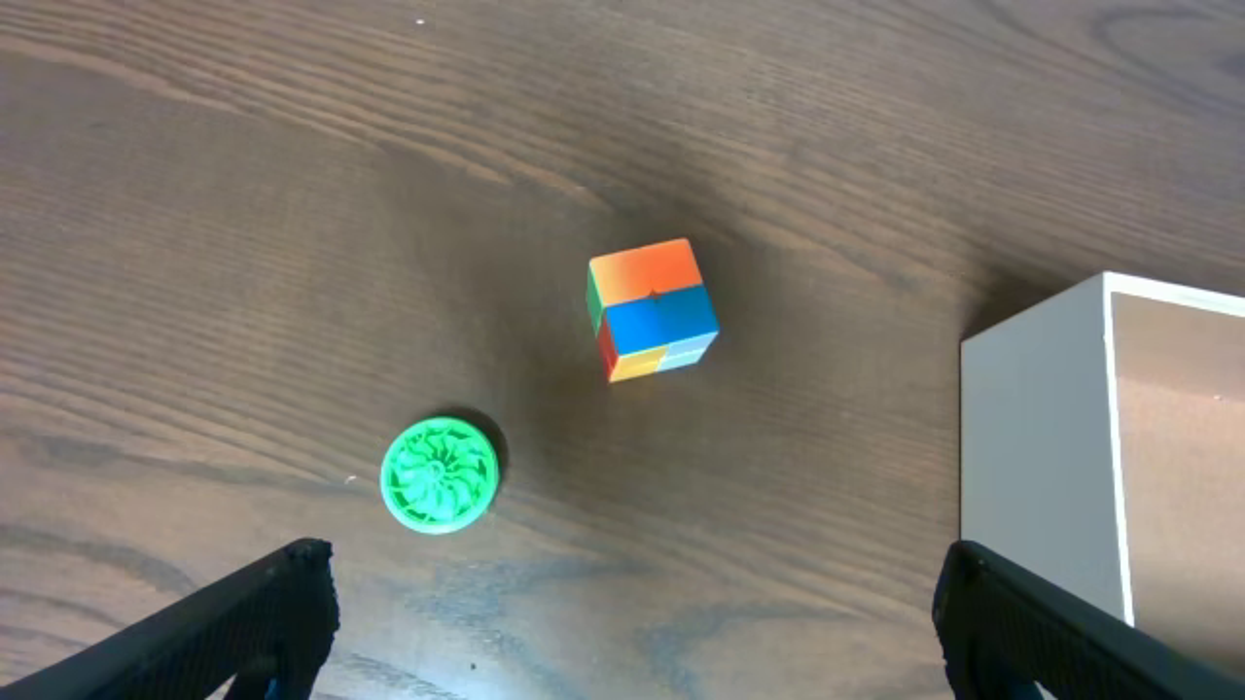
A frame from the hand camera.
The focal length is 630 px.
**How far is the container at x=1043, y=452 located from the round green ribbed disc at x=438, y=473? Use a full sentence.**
The real-world distance between the container and the round green ribbed disc is approximately 26.8 cm.

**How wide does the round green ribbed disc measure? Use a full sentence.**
In reality, the round green ribbed disc is 5.3 cm wide.

